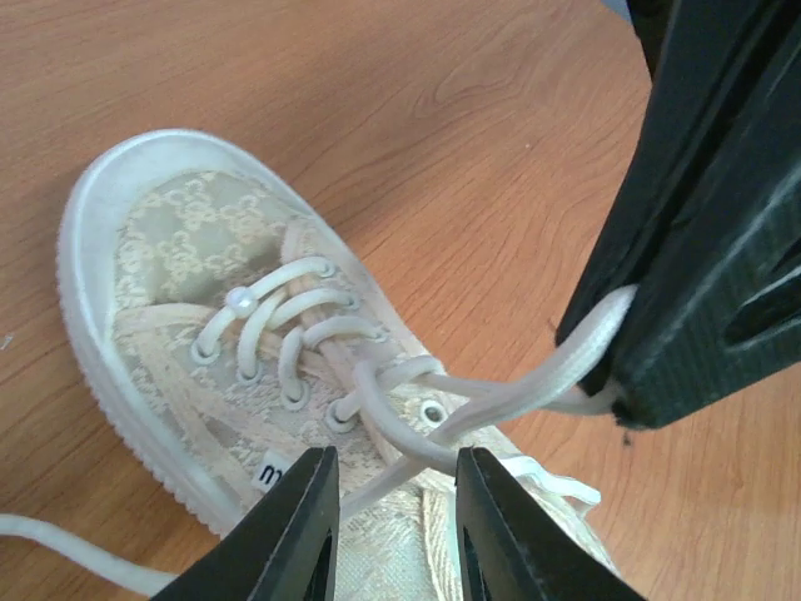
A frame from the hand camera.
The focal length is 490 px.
gap fingertips the shoe: 82 mm.
